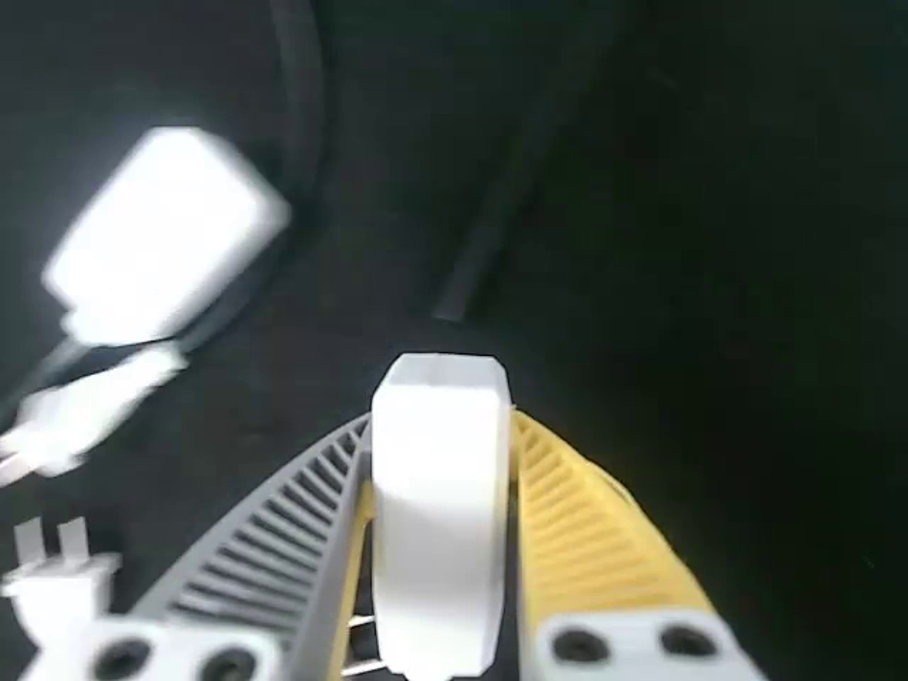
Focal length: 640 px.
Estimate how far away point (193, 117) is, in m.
0.171
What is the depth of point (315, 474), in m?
0.108
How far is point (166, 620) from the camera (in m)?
0.077
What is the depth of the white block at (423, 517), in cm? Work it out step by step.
Real span: about 2.2 cm
Endpoints: (375, 517), (507, 517)
Span in pixels = 507 - 375 = 132 px
Depth = focal length * real span / span in pixels = 640 * 2.2 / 132 = 10.7 cm
